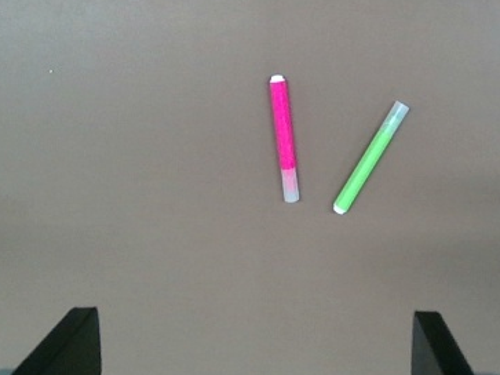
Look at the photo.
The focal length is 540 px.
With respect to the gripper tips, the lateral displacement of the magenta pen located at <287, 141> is 5mm to the right.
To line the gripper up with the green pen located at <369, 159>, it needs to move 90mm to the right.
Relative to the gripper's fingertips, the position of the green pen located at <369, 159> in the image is higher.
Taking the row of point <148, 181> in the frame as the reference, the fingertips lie below it.
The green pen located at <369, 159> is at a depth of 555mm.
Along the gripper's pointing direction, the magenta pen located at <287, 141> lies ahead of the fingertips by 390mm.
